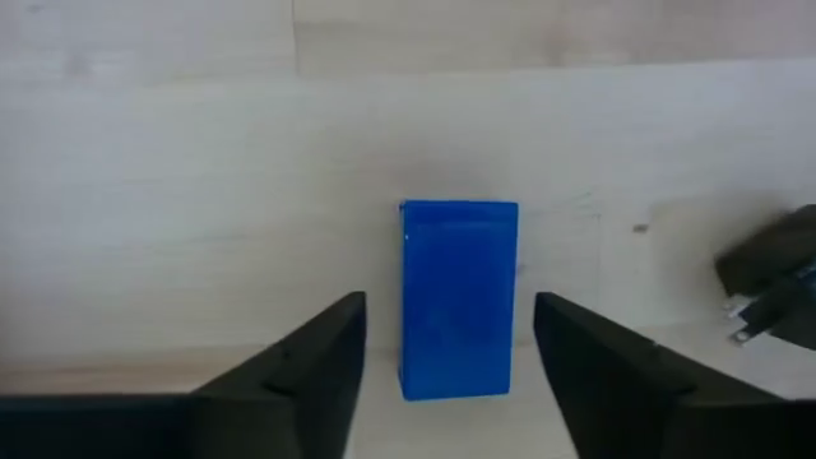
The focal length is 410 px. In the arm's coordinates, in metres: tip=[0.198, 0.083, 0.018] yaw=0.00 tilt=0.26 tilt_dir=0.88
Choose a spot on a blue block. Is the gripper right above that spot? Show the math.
Blue block: at (460, 297)
Going straight down, the gripper lands at: (447, 303)
Gap right in the image: about 0.004 m
Gap up in the image: about 0.002 m
Image right, in the arm's axes = (cos(yaw), sin(yaw)) = (cos(0.00), sin(0.00)) = (1.000, 0.000)
Image up, in the arm's axes = (-sin(yaw), cos(yaw)) = (0.000, 1.000)
Move = gap right * image right + gap up * image up = 0.004 * (1.000, 0.000) + 0.002 * (0.000, 1.000) = (0.004, 0.002) m
Goal = tip + move = (0.198, 0.083) + (0.004, 0.002) = (0.202, 0.085) m
Distance to move = sqrt(0.004^2 + 0.002^2) = 0.004 m
Lined up (within 0.02 m)? 0.004 < 0.02, so yes
